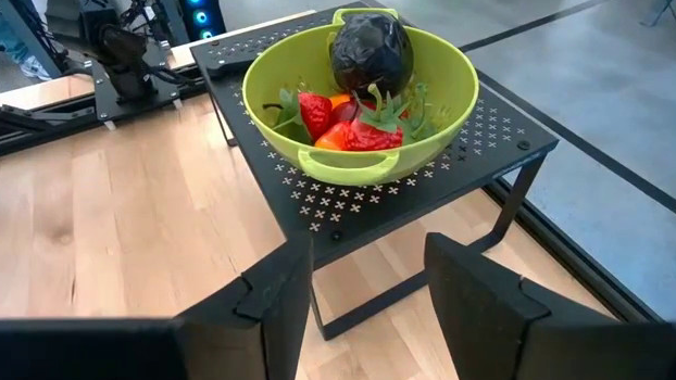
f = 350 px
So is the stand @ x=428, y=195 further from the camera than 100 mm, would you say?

yes

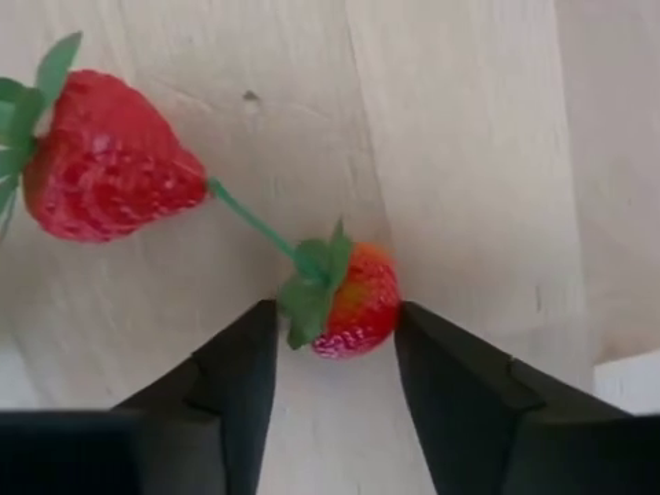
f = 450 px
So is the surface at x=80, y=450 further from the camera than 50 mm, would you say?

no

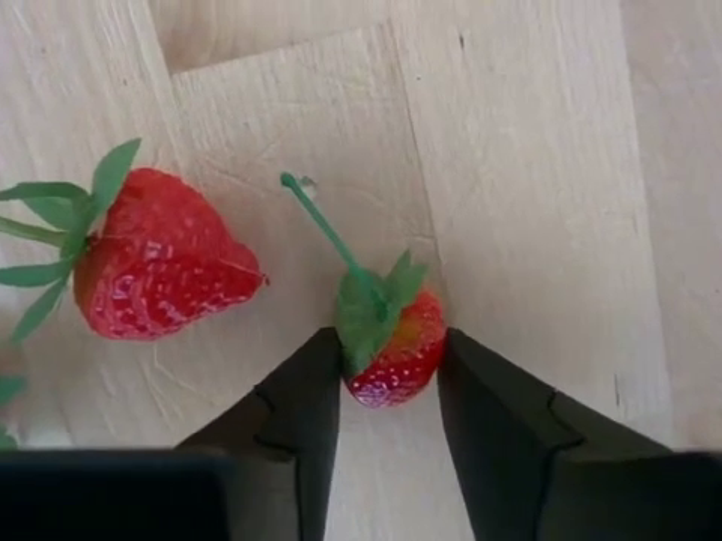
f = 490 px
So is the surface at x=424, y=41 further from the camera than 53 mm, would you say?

yes

